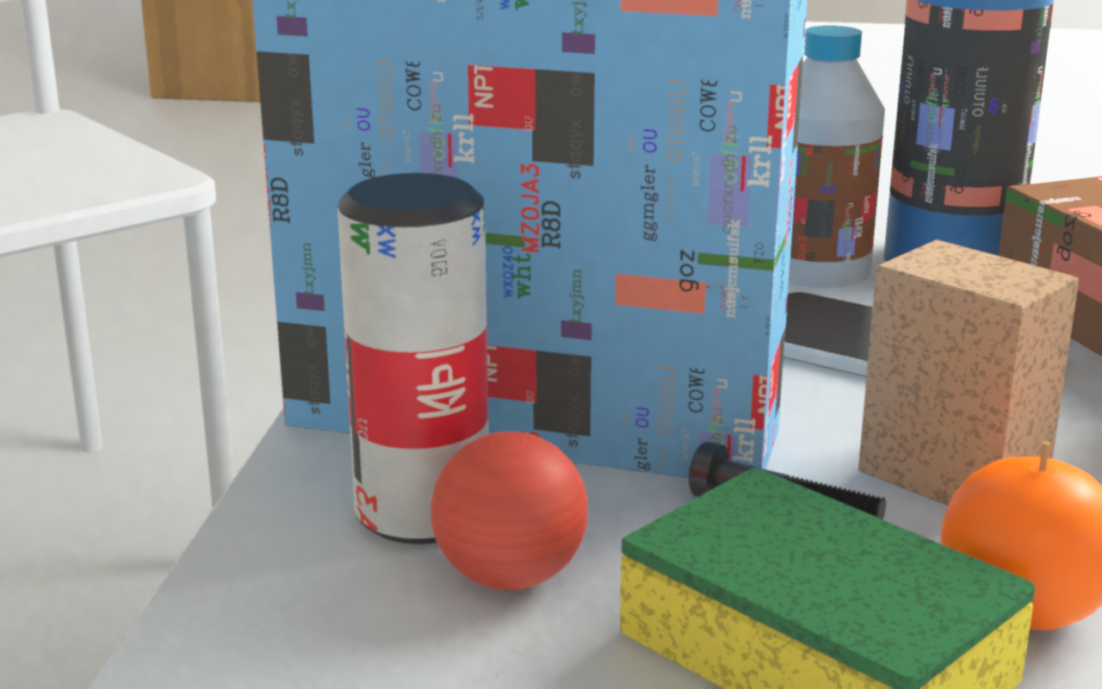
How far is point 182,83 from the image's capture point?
3.766m

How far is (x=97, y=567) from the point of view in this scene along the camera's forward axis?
5.793ft

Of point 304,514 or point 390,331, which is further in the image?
point 304,514

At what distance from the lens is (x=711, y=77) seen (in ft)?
1.857

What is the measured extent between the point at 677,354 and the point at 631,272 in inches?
1.52

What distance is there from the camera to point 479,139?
0.601 meters

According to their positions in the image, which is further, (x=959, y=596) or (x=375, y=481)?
(x=375, y=481)

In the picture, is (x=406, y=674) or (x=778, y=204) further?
(x=778, y=204)

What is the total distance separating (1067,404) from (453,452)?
0.303 m

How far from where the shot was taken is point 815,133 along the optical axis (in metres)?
0.803

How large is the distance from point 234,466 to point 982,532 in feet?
5.212

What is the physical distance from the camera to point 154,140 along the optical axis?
3440 mm

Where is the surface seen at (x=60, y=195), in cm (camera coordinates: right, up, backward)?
(-49.8, 15.1, -155.1)

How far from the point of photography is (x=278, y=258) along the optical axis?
646mm

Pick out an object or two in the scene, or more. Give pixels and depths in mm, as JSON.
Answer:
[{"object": "can", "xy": [411, 340], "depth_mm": 547}, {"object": "ball", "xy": [509, 511], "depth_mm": 523}]

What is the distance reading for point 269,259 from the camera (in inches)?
107.12

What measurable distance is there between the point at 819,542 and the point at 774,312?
123 mm

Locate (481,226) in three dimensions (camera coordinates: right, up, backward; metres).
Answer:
(-0.025, 0.043, -0.551)
